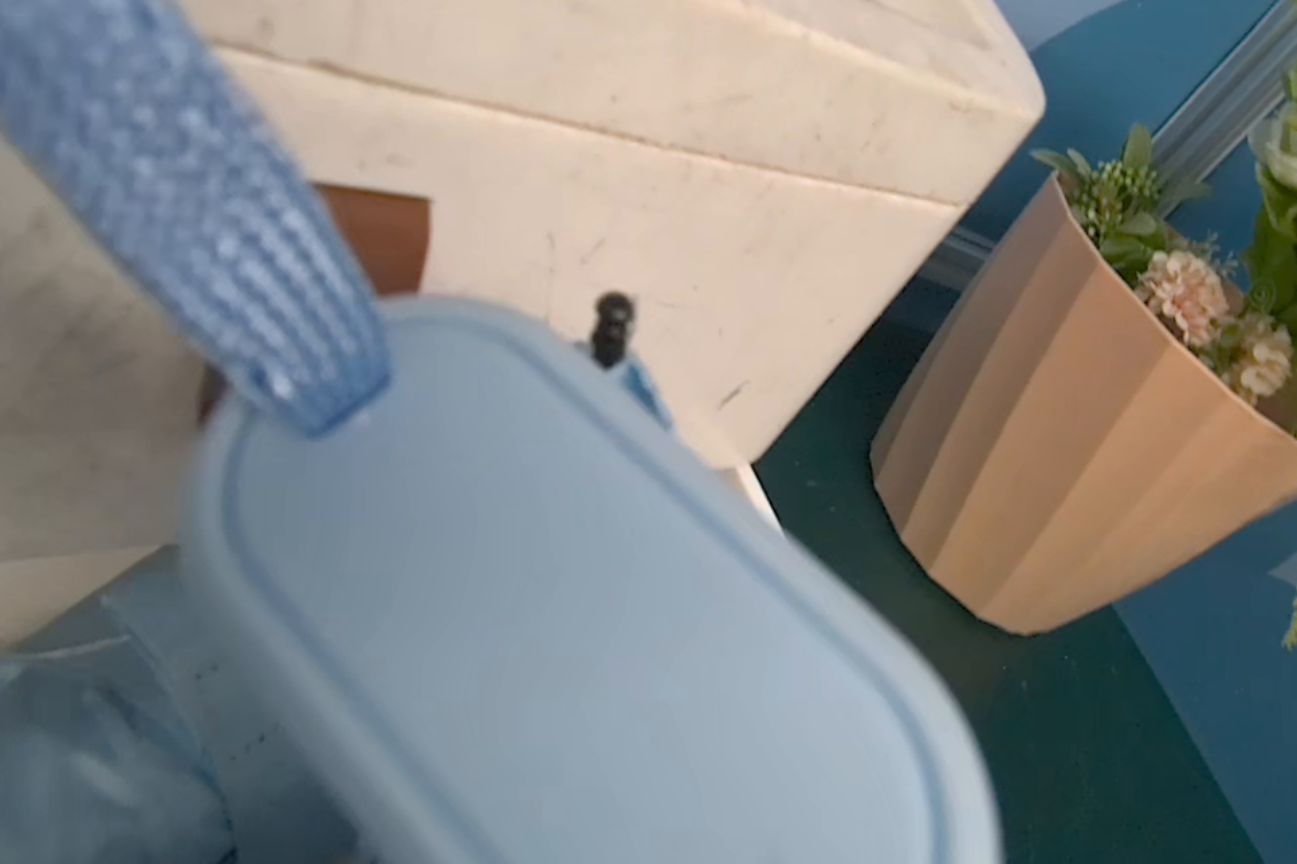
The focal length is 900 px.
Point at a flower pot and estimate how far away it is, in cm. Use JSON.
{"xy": [1070, 460], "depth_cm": 40.8}
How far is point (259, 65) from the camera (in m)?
0.084
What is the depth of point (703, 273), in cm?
14.3
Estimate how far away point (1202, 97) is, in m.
0.613
